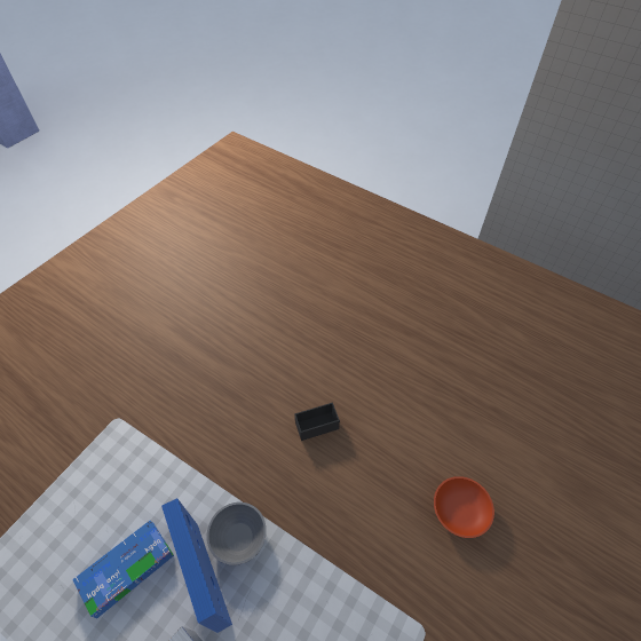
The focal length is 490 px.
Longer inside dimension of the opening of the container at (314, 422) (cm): 6.6cm
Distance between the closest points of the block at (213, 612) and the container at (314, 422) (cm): 21.1cm
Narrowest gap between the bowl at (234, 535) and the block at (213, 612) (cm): 0.7cm
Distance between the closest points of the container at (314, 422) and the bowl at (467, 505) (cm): 18.9cm
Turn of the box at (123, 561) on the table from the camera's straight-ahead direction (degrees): 49°
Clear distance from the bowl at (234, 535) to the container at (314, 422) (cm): 13.8cm
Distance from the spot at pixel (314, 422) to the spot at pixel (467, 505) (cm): 28.5cm
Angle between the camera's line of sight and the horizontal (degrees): 53°
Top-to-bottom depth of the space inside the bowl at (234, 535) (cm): 2.9cm
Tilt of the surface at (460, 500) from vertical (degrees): 89°
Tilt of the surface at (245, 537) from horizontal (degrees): 1°
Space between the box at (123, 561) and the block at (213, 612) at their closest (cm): 2.4cm
